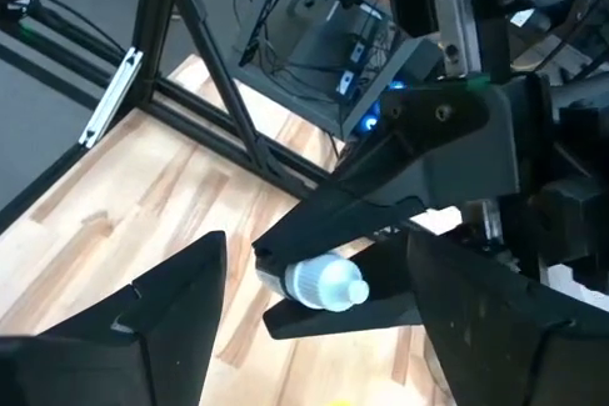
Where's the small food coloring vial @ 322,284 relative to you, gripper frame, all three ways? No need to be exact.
0 centimeters to the left; 1 centimeter down; 0 centimeters back
